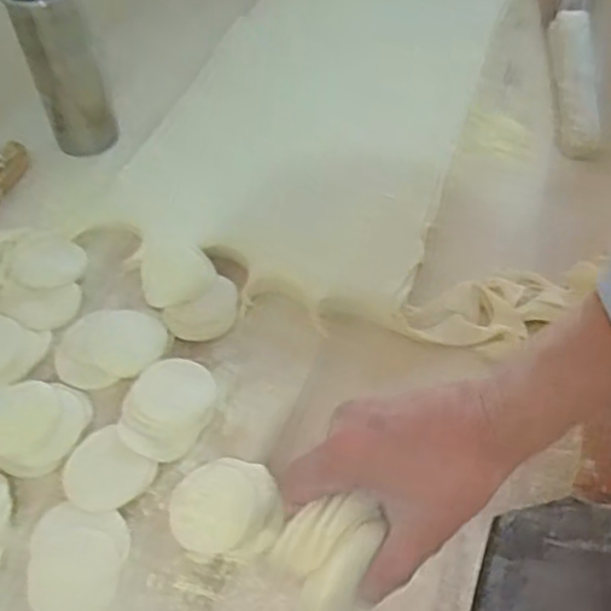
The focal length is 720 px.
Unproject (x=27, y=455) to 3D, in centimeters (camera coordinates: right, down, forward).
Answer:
(-19.4, 10.6, 50.7)

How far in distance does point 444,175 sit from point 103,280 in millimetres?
322

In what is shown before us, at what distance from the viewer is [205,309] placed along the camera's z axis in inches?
23.04

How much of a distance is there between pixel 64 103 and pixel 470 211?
0.396 m

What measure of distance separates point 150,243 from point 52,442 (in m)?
0.199

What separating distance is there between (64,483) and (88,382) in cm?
8.4

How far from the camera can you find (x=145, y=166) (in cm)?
71.5

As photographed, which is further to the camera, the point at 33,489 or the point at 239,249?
the point at 239,249

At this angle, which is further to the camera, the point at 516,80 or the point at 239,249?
the point at 516,80

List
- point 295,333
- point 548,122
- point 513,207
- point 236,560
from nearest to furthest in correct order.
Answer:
point 236,560, point 295,333, point 513,207, point 548,122

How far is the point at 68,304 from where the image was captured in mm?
602

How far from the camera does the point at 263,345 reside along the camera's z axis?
0.569 meters

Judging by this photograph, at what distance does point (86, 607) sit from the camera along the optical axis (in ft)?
1.449

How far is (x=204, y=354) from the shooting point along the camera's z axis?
0.566 m

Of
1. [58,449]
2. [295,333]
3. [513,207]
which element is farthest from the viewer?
[513,207]

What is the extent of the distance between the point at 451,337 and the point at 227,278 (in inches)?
7.50

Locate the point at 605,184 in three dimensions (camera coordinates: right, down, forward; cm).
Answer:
(28.5, -11.5, 67.7)

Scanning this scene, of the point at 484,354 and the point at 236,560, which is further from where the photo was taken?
the point at 484,354

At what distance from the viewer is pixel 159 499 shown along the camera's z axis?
1.599ft

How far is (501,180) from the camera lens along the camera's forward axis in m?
0.680

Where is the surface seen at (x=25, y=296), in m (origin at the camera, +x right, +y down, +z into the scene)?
(-0.226, -0.006, 0.599)

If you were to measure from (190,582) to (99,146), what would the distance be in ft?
1.503

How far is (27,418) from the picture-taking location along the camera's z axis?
1.703 ft
